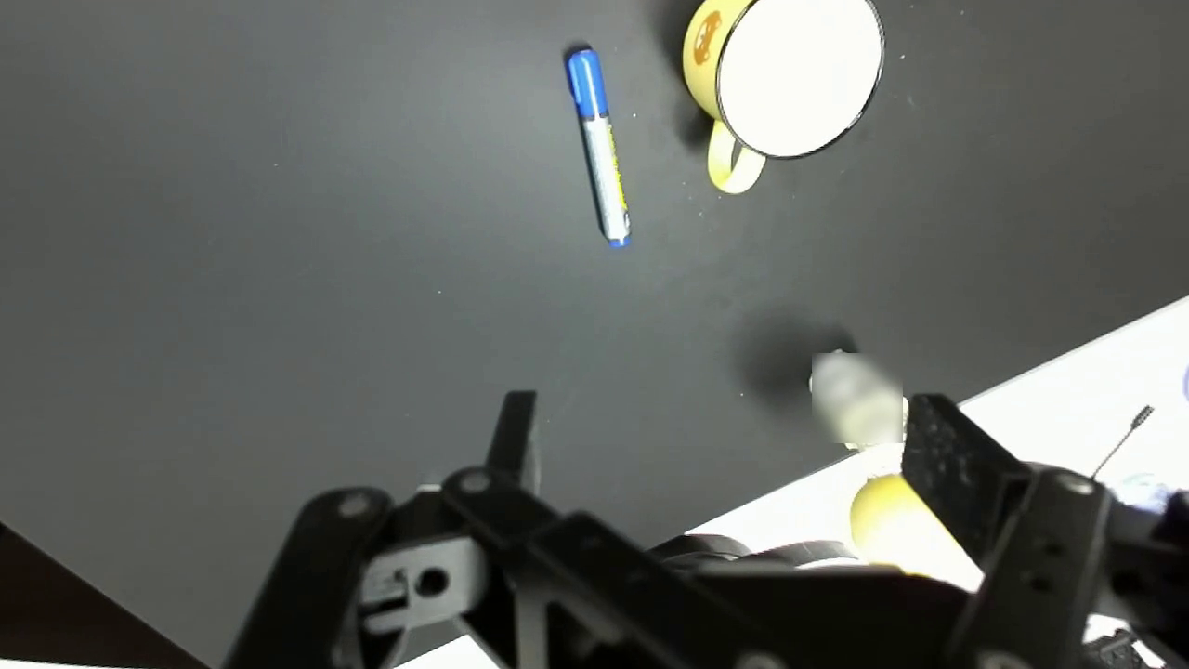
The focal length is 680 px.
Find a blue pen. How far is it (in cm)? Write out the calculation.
Location: (583, 61)
Opposite edges: (580, 50), (617, 247)
Apparent size = sqrt((617 - 580)^2 + (247 - 50)^2) = 200 px
Physical size: about 13.0 cm
Depth = focal length * physical size / apparent size = 680 * 13.0 / 200 = 44.2 cm
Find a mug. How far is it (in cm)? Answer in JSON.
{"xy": [782, 57], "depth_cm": 36.4}
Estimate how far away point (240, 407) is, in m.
0.503
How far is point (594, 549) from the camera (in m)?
0.091
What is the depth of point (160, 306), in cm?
45.4
